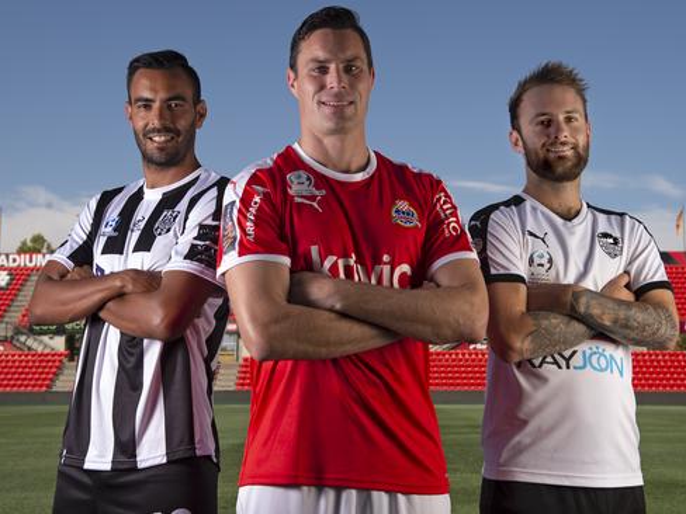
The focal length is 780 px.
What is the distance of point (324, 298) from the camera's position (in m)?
2.38

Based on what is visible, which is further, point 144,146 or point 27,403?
point 27,403

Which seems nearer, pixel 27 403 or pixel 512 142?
pixel 512 142

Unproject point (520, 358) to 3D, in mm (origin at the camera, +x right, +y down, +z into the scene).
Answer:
(677, 388, 2972)

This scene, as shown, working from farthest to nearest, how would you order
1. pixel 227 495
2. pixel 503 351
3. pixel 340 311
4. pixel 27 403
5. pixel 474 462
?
pixel 27 403 > pixel 474 462 > pixel 227 495 > pixel 503 351 > pixel 340 311

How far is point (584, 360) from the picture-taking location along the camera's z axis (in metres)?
3.09

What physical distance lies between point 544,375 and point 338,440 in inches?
43.2

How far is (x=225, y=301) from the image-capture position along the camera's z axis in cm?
329

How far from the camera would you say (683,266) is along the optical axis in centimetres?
4491

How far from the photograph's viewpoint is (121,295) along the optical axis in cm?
313

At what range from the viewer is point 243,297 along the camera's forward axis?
241 cm

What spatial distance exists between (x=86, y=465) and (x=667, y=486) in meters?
7.87

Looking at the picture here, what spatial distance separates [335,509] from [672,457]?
10.8 m

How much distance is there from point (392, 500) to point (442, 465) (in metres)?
0.21

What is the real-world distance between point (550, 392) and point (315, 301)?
3.78ft

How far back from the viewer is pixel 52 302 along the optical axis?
3.37 meters

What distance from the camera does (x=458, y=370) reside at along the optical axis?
32.9m

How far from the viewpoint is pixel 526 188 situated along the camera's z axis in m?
3.40

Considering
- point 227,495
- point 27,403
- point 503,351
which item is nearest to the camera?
point 503,351

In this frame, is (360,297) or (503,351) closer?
(360,297)

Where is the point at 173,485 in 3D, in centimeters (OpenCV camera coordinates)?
(-65, 88, 300)

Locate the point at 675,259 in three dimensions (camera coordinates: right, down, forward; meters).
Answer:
(19.21, 0.12, 45.25)

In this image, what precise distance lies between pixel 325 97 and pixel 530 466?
5.18 ft
